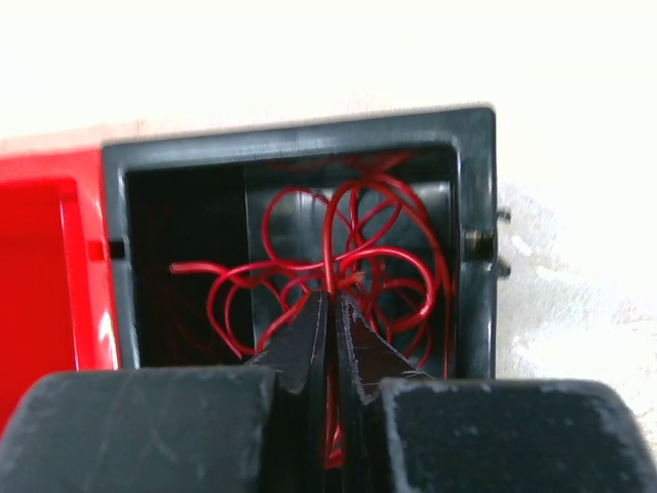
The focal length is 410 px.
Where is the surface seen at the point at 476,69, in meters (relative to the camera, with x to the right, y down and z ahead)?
(0.059, -0.077, 0.168)

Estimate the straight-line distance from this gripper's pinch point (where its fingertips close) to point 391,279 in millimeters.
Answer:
41

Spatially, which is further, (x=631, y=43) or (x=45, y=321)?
(x=45, y=321)

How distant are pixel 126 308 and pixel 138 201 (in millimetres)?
35

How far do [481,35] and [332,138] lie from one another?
104 millimetres

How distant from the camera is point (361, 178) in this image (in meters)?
0.163

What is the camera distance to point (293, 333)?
10.0 cm

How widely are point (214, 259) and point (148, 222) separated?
0.129ft

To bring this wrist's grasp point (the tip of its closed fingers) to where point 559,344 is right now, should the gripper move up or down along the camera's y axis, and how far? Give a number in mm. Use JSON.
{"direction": "down", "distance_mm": 21}

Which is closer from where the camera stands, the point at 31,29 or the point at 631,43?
the point at 631,43

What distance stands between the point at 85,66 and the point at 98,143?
0.140ft

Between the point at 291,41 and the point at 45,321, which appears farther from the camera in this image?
the point at 45,321

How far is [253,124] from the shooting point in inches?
7.81

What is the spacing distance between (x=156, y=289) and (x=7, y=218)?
0.413ft

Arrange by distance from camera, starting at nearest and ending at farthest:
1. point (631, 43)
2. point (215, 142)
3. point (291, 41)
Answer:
point (215, 142) → point (631, 43) → point (291, 41)

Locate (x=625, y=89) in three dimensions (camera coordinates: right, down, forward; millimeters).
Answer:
(112, -63, 154)

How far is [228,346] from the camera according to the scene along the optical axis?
177mm

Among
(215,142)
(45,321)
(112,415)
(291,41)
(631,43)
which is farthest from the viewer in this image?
(45,321)

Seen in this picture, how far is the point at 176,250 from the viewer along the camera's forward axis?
0.485 ft

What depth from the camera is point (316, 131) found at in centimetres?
10.9

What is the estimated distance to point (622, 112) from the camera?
0.155 meters

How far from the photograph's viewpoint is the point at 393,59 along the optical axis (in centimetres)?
17.7

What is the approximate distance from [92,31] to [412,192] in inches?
7.78

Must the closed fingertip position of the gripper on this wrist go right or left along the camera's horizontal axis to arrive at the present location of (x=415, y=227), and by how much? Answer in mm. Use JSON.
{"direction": "right", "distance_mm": 37}

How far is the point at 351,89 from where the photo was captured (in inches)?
7.21

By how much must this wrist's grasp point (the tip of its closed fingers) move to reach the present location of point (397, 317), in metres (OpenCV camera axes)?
(0.029, 0.012, 0.034)

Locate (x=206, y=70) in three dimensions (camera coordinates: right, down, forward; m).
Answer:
(-0.065, -0.092, 0.202)
